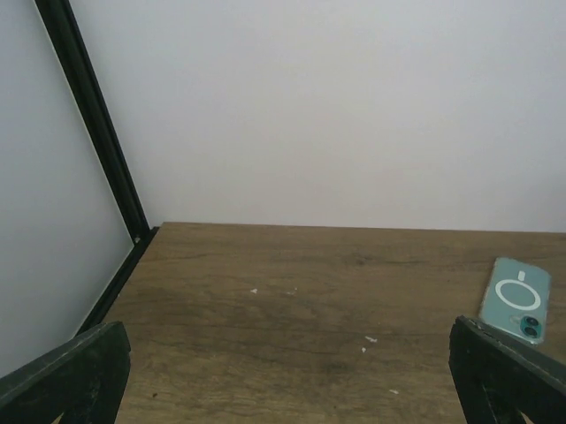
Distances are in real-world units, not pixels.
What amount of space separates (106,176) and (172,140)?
13.9 cm

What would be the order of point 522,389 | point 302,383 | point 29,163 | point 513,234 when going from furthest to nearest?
point 513,234 > point 29,163 > point 302,383 > point 522,389

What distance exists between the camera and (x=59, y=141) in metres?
0.50

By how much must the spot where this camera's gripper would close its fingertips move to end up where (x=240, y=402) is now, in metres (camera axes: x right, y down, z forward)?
(-0.055, 0.183, 0.304)

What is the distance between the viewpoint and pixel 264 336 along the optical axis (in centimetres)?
46.9

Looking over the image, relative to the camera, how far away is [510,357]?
0.07 m

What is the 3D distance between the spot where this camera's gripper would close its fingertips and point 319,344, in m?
0.39

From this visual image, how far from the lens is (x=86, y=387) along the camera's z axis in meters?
0.08

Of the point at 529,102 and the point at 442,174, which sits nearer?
the point at 529,102

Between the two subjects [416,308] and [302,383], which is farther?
[416,308]

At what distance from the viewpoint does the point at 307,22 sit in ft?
1.49

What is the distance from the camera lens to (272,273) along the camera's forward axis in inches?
22.14

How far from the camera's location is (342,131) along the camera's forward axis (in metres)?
0.54

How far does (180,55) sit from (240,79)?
0.09 metres

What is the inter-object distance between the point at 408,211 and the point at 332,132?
204 mm

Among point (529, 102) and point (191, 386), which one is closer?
point (191, 386)

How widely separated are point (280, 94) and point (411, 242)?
1.097 feet

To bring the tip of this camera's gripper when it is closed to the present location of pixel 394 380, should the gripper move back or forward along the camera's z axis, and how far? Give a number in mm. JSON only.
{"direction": "forward", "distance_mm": 315}

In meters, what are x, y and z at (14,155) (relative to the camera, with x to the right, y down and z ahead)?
(-0.336, -0.073, 0.423)

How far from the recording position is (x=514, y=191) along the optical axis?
57.1cm

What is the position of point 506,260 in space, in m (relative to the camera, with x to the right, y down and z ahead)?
(0.349, 0.072, 0.545)

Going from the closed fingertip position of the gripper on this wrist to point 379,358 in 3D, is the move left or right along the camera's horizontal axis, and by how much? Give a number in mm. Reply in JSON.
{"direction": "right", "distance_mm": 117}

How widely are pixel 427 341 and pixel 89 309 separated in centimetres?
52.2

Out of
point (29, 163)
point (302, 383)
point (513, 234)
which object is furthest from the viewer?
point (513, 234)

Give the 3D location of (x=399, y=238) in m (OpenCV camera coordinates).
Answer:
(0.200, 0.042, 0.615)

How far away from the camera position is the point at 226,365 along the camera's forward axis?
438 millimetres

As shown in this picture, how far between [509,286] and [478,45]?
34.0cm
